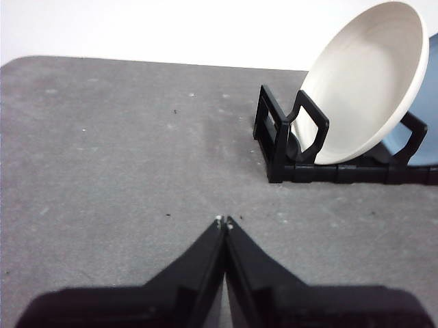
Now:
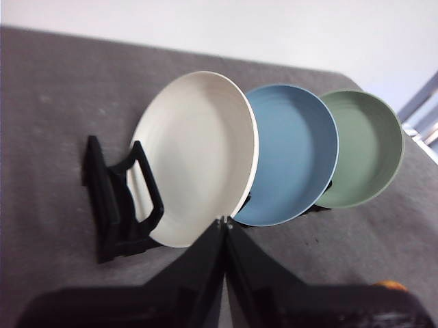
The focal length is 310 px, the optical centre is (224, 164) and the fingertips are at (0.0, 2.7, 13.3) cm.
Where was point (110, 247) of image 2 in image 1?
[279, 168]
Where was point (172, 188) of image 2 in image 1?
[335, 127]
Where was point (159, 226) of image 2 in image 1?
[322, 154]
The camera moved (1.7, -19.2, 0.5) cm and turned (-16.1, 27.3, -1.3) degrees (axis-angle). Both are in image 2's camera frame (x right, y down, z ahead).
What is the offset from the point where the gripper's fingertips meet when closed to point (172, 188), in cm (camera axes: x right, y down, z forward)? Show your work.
In image 1: (335, 127)
Lens distortion: small
With the camera's turn undone = (335, 127) rotated by (16.1, -27.3, 1.3) degrees = (186, 37)
Parallax in y = 37 − 188 = -151 px
Pixels from centre = 37 − 164 = -127 px
Depth = (focal length × move down − pixels from centre × move ahead) ÷ parallax = (310 × (-19.2) − (-127) × 0.5) ÷ (-151) = (-5952 − (-63.5)) ÷ (-151) = -5888.5 ÷ (-151) = 39.0 cm
Right of the camera ≈ -6.4 cm
Down from the camera ≈ 3.1 cm
Offset = (right, down, depth) − fingertips = (-6.4, 3.1, 39.0) − (0.0, 2.7, 13.3) = (-6.4, 0.4, 25.7) cm
Between the fingers? no
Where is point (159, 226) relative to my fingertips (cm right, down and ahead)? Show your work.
In image 1: (322, 154)
Lens distortion: small
With the camera's turn undone = (322, 154) rotated by (16.1, -27.3, 1.3) degrees = (172, 64)
Parallax in y = 64 − 226 = -162 px
Pixels from centre = 64 − 164 = -100 px
Depth = (focal length × move down − pixels from centre × move ahead) ÷ parallax = (310 × (-19.2) − (-100) × 0.5) ÷ (-162) = (-5952 − (-50)) ÷ (-162) = -5902 ÷ (-162) = 36.4 cm
Right of the camera = (x − centre x) × depth ÷ focal length = (159 − 224) × 36.4 ÷ 310 = -7.6 cm
Down from the camera = (y − centre y) × depth ÷ focal length = (226 − 164) × 36.4 ÷ 310 = 7.3 cm
Offset = (right, down, depth) − fingertips = (-7.6, 7.3, 36.4) − (0.0, 2.7, 13.3) = (-7.6, 4.6, 23.1) cm
Between the fingers? no
